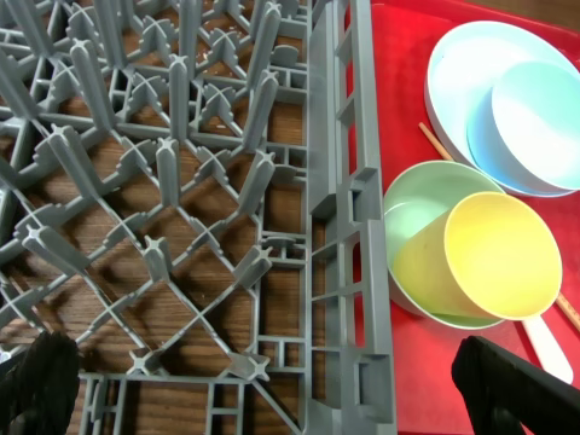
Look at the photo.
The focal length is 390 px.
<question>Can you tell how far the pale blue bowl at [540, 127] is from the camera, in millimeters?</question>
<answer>371 mm</answer>
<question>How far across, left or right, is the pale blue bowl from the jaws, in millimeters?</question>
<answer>259 mm right</answer>
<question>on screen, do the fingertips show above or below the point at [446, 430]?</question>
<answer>above</answer>
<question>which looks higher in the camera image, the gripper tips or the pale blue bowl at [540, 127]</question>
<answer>the pale blue bowl at [540, 127]</answer>
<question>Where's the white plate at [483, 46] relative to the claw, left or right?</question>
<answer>right</answer>
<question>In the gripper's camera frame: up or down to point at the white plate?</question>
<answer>up</answer>
